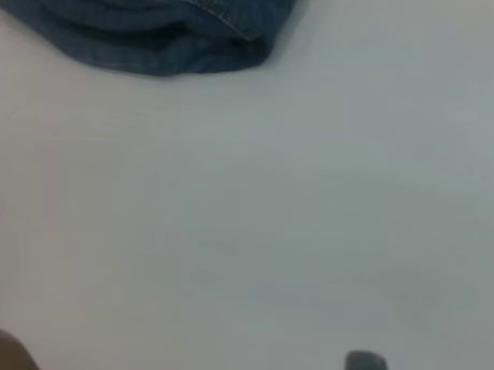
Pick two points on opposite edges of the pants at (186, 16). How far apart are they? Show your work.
Actual size: about 22.0 cm
Edge pixels: (14, 16), (288, 16)
Apparent size = 288 - 14 = 274 px
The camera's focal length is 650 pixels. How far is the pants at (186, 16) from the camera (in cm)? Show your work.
Distance from the camera = focal length * actual size / apparent size = 650 * 22.0 / 274 = 52.2 cm
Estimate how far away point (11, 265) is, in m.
0.44
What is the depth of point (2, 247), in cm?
44.5
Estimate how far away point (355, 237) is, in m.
0.44
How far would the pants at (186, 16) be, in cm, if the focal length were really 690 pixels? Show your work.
Distance from the camera = focal length * actual size / apparent size = 690 * 22.0 / 274 = 55.4 cm
